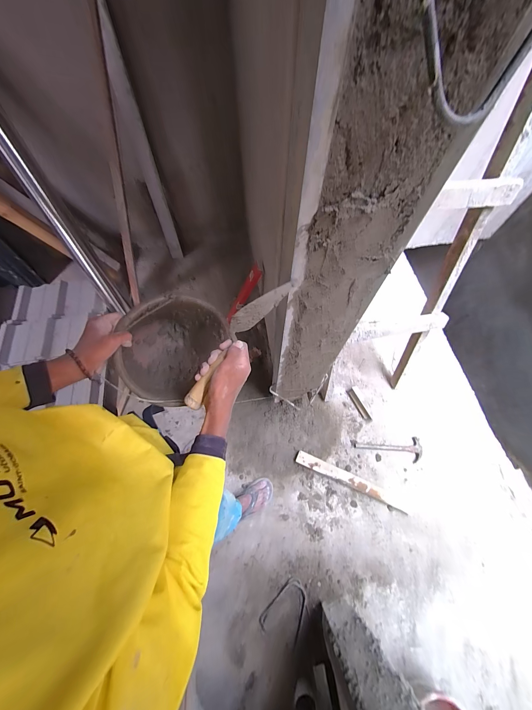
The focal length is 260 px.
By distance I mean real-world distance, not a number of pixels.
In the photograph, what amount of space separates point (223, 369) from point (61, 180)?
1.52m

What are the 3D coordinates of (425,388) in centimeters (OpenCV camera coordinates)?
(83.4, 17.7, 137.0)

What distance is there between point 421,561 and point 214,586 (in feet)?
2.77

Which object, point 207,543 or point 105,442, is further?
point 105,442

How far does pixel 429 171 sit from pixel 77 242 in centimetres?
160.0

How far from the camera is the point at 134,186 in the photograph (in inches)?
55.96

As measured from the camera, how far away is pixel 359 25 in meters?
0.21

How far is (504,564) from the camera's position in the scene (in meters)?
1.04

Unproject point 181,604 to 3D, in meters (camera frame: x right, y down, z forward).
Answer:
(-0.087, 0.255, 0.268)

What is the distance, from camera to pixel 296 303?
0.54 meters

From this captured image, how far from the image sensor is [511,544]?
1071mm

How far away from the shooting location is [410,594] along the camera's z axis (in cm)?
102.1

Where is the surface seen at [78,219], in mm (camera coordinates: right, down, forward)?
(-1015, -731, 1421)

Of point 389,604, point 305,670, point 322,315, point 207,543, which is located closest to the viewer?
point 207,543

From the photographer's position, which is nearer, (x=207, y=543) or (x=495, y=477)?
(x=207, y=543)

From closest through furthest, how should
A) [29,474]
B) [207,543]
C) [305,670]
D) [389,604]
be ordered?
[29,474] → [207,543] → [305,670] → [389,604]

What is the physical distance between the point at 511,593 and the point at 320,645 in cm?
76.2

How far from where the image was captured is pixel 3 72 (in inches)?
38.91

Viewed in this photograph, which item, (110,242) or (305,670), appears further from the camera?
(110,242)

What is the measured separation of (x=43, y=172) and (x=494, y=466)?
2.52 metres

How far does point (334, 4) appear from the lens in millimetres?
193

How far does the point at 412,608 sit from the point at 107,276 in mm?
2050

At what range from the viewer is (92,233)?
1496mm
